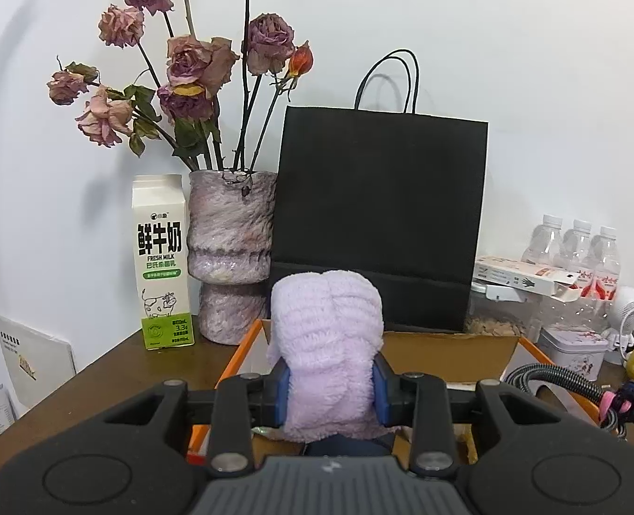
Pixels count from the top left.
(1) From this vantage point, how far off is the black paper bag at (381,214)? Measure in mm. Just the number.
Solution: 411
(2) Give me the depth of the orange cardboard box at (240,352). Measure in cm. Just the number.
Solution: 31.0
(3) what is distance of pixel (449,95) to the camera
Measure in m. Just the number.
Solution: 0.466
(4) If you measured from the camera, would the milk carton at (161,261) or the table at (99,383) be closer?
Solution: table
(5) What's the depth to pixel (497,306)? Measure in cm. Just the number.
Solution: 41.8
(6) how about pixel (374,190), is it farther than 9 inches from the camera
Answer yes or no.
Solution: Yes
